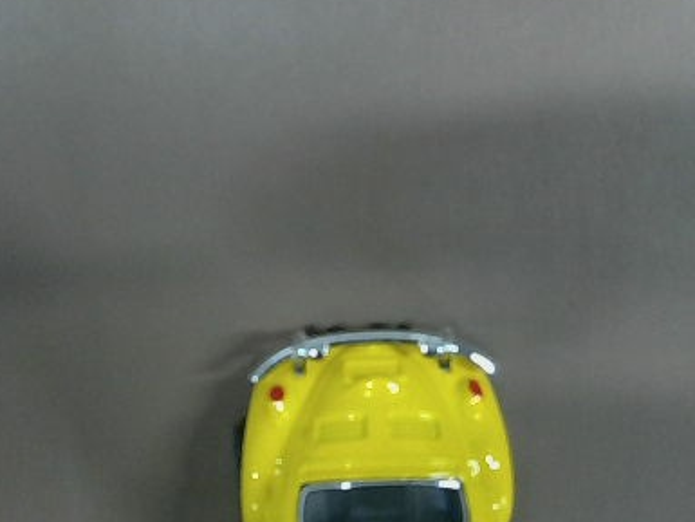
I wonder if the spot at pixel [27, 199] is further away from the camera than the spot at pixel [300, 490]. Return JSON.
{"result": true}

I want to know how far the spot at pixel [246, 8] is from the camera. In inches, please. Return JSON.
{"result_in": 5.7}

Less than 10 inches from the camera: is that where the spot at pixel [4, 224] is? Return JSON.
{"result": true}

